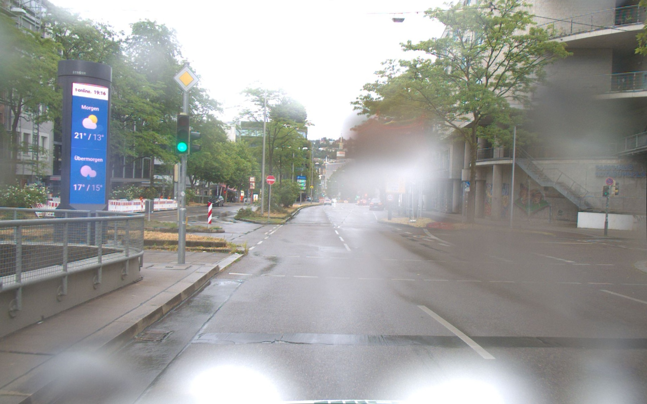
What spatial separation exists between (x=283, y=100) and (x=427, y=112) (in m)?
16.4

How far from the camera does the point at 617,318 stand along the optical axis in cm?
767

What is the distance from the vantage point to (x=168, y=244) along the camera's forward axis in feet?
52.3

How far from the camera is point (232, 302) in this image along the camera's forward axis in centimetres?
845

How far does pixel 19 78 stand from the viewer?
2849 centimetres

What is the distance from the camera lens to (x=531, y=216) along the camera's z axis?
43.2 metres

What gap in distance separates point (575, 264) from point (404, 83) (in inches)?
679

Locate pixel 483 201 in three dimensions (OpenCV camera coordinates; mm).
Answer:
(14911, 279, 52325)

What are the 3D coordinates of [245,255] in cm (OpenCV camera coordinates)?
(-238, 154, 1547)

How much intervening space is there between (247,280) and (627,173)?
115 feet

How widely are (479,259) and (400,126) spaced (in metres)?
27.5

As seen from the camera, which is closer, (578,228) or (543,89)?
(578,228)

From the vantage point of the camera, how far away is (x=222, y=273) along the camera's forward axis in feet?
37.6

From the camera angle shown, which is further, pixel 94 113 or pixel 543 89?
pixel 543 89

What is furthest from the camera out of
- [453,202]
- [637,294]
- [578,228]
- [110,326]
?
[453,202]

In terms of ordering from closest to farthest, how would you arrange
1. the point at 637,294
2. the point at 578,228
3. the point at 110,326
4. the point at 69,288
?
the point at 110,326
the point at 69,288
the point at 637,294
the point at 578,228

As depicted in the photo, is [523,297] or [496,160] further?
[496,160]

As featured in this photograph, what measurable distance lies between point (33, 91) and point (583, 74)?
1490 inches

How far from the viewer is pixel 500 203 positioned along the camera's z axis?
45284 millimetres

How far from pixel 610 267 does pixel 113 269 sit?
12.6 m

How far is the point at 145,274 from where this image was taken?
9.79 m

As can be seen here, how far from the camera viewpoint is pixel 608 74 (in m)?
40.8

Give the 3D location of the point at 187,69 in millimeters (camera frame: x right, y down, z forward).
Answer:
(-3131, -2717, 12031)
